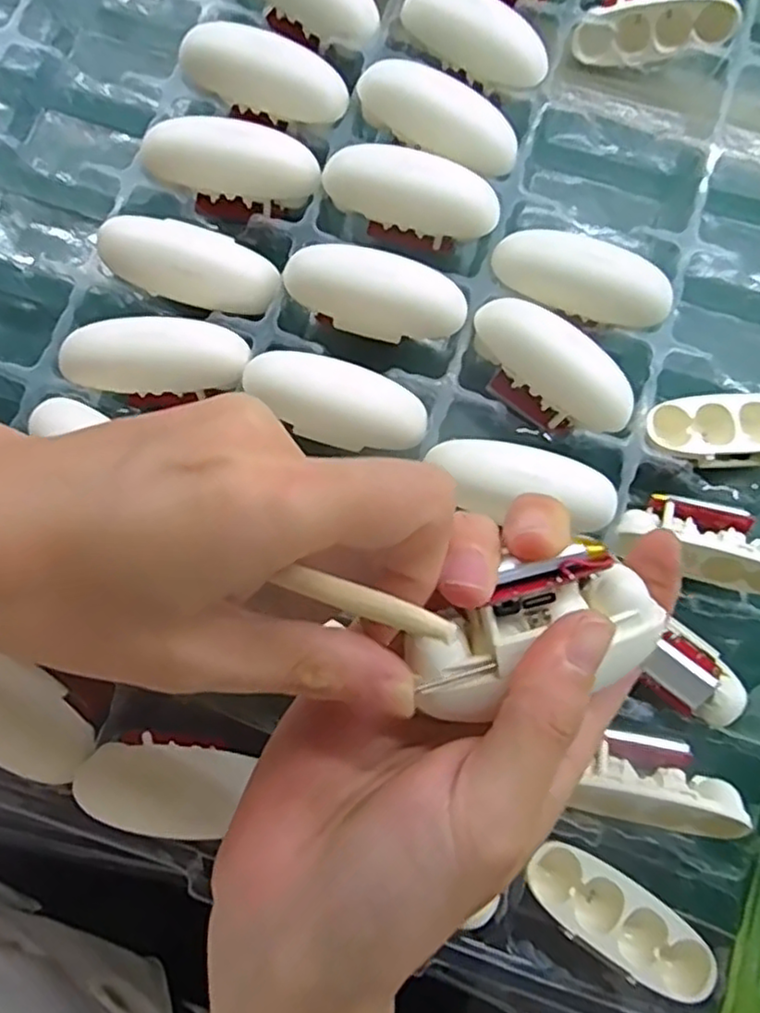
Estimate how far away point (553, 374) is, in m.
0.24
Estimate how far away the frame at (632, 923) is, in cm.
22.2
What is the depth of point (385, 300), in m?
0.24
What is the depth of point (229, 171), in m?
0.26
